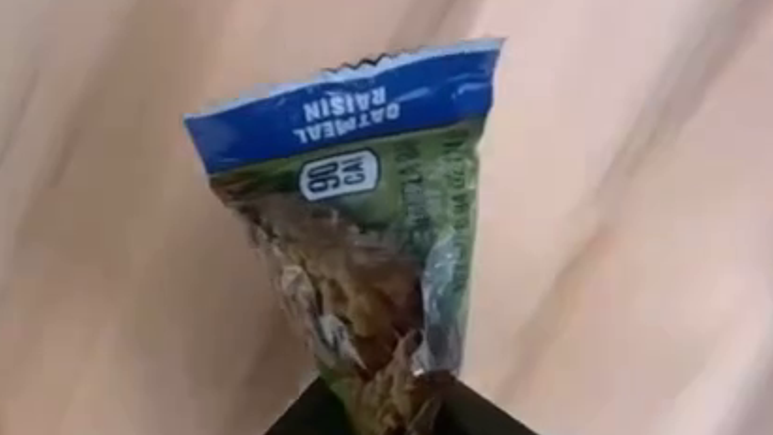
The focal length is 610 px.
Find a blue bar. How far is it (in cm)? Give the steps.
Position in the image: (424, 89)
Edge pixels: (192, 138), (492, 75)
Size in the image = sqrt((492 - 192)**2 + (138 - 75)**2) = 307 px
Real size ~ 4.0 cm
Depth = focal length * real size / size in the image = 610 * 4.0 / 307 = 7.9 cm
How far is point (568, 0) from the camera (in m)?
0.115
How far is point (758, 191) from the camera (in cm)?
12.3
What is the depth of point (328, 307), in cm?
8.5
